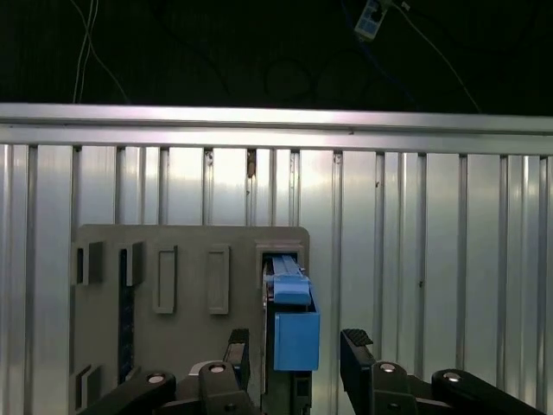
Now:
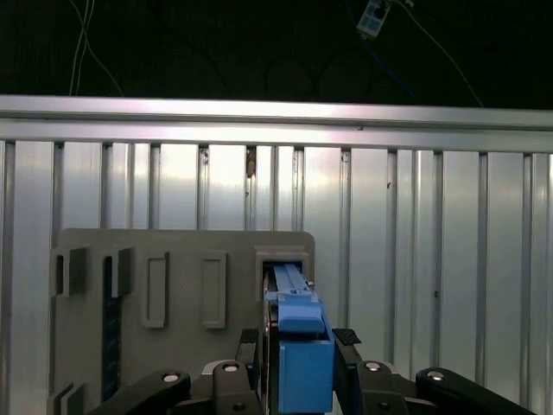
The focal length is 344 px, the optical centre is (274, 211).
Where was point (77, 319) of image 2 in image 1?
[94, 306]
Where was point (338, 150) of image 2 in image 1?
[331, 152]
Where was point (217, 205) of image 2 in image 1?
[220, 203]
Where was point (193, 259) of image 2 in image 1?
[200, 252]
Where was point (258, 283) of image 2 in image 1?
[258, 272]
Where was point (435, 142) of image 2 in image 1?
[420, 145]
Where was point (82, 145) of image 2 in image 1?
[98, 149]
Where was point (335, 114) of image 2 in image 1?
[328, 120]
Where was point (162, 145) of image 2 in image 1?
[171, 148]
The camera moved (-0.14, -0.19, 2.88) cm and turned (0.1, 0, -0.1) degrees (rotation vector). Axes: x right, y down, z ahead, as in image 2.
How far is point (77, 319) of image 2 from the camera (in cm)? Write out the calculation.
In image 1: (94, 306)
Lens distortion: small
With the camera's turn undone = (94, 306) rotated by (-0.1, 0, 0.1) degrees = (94, 306)
Parallax in x = 94 − 77 = 17 px
Pixels from centre = 94 − 274 = -180 px
Depth = (focal length × move right − pixels from centre × move ahead) / parallax = (344 × (-0.14) − (-180) × 2.88) / 17 = (-48.16 − (-518.4)) / 17 = 470.24 / 17 = 27.7 cm
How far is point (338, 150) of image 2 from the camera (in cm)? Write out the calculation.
In image 1: (331, 152)
Lens distortion: small
With the camera's turn undone = (331, 152) rotated by (-0.1, 0, 0.1) degrees = (331, 153)
Parallax in x = 331 − 338 = -7 px, too small to triangulate
Depth ≈ 29.1 cm
